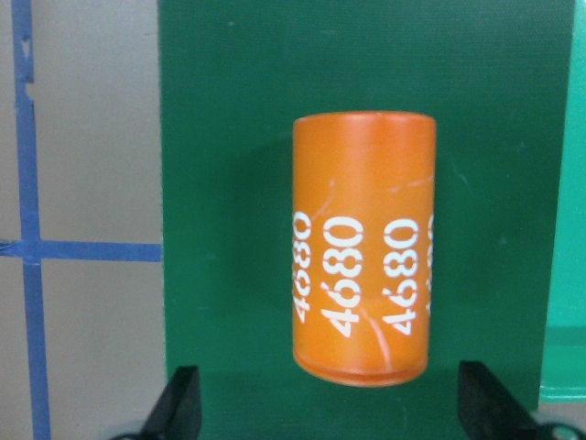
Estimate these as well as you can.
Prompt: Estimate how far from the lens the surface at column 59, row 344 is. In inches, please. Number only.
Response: 9.4

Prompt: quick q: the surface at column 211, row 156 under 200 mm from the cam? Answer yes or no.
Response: yes

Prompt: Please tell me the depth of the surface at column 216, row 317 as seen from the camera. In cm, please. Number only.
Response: 16.2

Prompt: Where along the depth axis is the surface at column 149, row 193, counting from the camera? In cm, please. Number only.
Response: 22.8

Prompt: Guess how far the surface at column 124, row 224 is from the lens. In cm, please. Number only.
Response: 23.0

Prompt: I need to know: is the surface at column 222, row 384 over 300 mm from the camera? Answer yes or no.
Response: no

